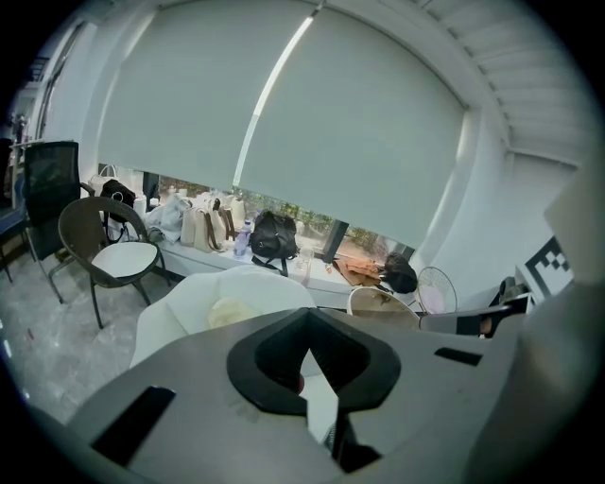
Does the camera see the spot at pixel x=176, y=282 at a greater distance than the spot at pixel x=349, y=239? Write 1 for yes and 0 for no.
Answer:
0
Tell me how far into the scene the spot at pixel x=186, y=156 sits, measured from the camera. No need to be exact.
Answer:
Approximately 69 centimeters
what depth is the spot at pixel x=345, y=226 at
No need to be exact.
Answer:
Approximately 108 centimeters
Camera distance of the spot at pixel x=216, y=293? No need to be exact.
Answer:
Approximately 54 centimeters
How far is the spot at pixel x=181, y=276 located from the spot at pixel x=176, y=282? No need to be exact.
Answer:
Approximately 6 centimeters
What is the distance between the camera and the spot at pixel x=338, y=218? No need to be exact.
Answer:
Approximately 101 centimeters
How far does the spot at pixel x=181, y=276 lie from the point of view of this shot? No need to be exact.
Answer:
Approximately 86 centimeters
Please give distance of the spot at pixel x=216, y=293 from the spot at pixel x=338, y=218. No need to be exact.
Answer:
Approximately 87 centimeters
